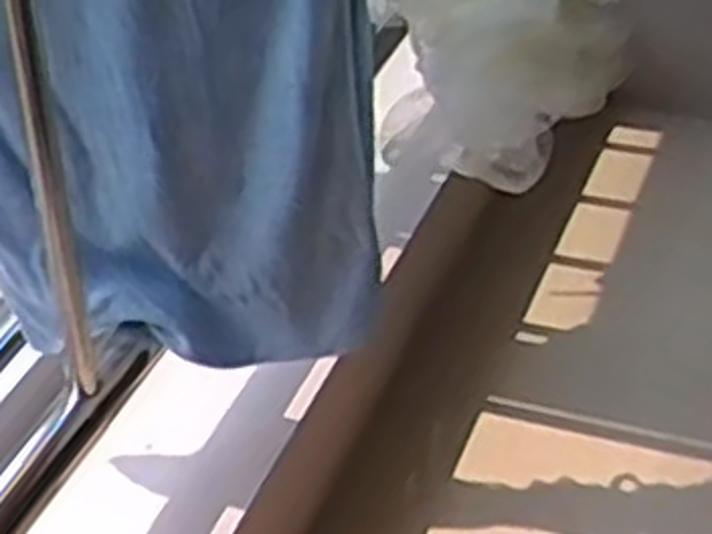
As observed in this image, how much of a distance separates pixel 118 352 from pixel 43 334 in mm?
58

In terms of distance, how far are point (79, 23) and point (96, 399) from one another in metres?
0.234

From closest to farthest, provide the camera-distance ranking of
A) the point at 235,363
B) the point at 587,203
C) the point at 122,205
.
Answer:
1. the point at 122,205
2. the point at 235,363
3. the point at 587,203

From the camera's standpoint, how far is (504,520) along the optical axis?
1.061 metres

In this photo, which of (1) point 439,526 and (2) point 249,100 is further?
(1) point 439,526

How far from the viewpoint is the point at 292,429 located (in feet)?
2.995

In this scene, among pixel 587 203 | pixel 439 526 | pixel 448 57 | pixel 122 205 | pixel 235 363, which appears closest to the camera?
pixel 448 57

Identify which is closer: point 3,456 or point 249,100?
point 249,100

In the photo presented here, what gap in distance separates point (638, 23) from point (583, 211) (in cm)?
21.3

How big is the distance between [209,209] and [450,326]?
1.889 feet

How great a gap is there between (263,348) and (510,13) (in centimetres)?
30.4

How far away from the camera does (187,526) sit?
83.1 cm

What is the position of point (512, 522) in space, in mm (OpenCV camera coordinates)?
(131, 217, 1059)

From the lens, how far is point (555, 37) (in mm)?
667

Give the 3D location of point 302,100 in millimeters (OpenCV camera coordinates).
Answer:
(-32, -100, 736)

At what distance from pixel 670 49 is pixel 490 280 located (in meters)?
0.348

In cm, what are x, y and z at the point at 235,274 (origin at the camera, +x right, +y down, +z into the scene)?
(-8.0, 0.5, 80.9)

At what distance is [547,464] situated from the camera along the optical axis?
43.49 inches

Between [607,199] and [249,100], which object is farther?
[607,199]

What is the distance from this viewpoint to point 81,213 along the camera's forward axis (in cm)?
78.1

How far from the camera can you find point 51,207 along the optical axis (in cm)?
68.7

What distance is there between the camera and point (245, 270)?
2.649 ft

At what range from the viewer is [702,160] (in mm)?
1531
